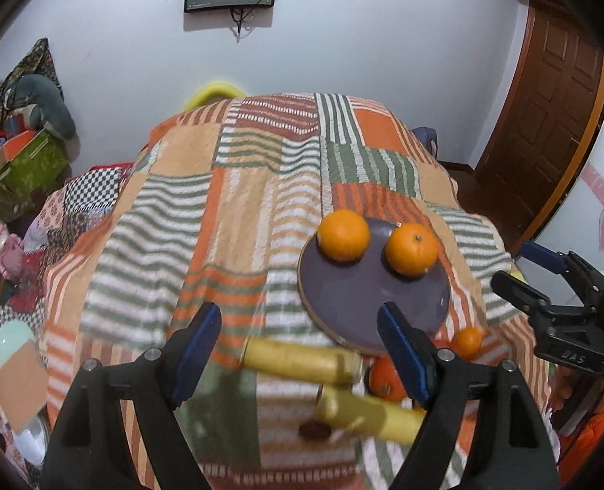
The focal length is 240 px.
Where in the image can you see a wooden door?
[545, 84]

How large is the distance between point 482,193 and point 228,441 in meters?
2.36

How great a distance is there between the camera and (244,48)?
858mm

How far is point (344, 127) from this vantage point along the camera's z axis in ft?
1.69

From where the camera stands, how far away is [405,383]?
0.08 meters

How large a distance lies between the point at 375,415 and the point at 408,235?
0.659 ft

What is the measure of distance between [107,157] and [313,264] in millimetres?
1471

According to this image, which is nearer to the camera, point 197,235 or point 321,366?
point 321,366

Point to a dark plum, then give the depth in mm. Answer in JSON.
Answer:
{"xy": [314, 430], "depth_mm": 164}

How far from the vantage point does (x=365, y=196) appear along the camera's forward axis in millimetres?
381

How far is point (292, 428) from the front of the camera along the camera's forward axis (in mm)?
172

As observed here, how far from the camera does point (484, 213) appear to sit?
5.092 ft

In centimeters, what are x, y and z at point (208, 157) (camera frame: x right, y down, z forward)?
(-16.2, -15.0, 38.1)

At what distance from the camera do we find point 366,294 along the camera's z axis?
276mm

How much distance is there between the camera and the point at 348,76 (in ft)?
3.57

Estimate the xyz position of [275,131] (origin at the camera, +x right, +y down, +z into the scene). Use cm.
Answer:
(-5.3, -22.3, 44.1)

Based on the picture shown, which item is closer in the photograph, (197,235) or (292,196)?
(197,235)

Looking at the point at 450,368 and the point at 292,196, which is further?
the point at 292,196

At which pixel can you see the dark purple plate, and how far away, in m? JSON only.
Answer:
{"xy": [362, 298], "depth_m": 0.273}

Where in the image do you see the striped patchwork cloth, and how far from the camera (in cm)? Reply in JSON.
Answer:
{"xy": [220, 223], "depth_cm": 30.8}

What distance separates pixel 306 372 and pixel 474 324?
9.14 inches
